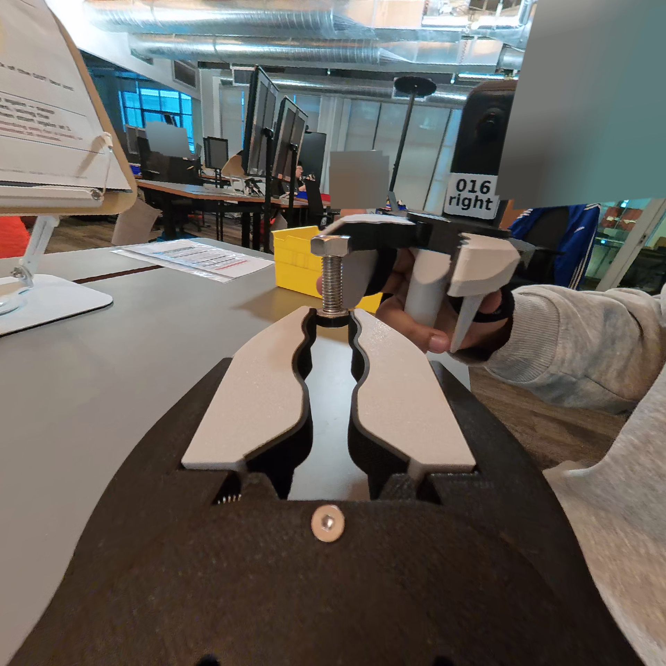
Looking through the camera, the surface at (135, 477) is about 6.1 cm away.
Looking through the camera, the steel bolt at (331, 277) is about 12.5 cm away.
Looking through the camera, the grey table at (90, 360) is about 27.8 cm away.
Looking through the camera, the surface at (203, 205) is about 226.8 cm away.
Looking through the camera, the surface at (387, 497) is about 5.7 cm away.
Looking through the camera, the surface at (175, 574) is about 4.4 cm away.
